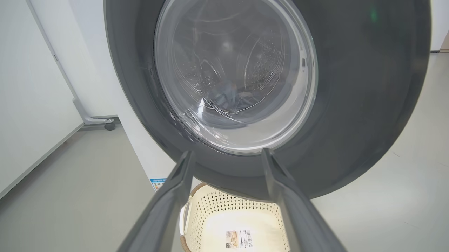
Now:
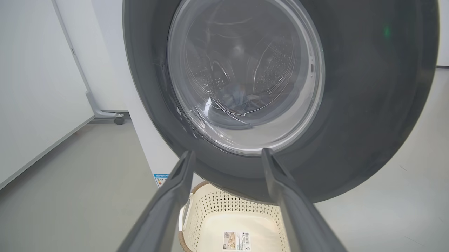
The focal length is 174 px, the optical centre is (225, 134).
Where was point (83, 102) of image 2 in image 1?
[71, 110]
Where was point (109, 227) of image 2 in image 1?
[109, 236]
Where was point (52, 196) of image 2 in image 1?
[47, 210]
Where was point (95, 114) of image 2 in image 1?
[84, 121]
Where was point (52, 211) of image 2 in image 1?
[48, 225]
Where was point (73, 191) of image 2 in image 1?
[68, 202]
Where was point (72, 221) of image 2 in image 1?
[69, 233]
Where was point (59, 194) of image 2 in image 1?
[54, 207]
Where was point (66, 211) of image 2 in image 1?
[62, 224]
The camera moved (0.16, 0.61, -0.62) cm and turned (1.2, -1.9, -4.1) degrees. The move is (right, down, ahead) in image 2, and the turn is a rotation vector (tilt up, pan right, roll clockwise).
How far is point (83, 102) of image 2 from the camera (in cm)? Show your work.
Match in image 1: (71, 110)
Lens distortion: too large to triangulate
Depth ~ 87.2 cm
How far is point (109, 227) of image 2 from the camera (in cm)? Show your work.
Match in image 1: (109, 236)
Lens distortion: small
Without the rotation = (109, 236) rotated by (-1.2, 1.9, 4.1) degrees = (109, 230)
Shift in y = 230 - 227 = 3 px, too small to triangulate
Depth ~ 48.5 cm
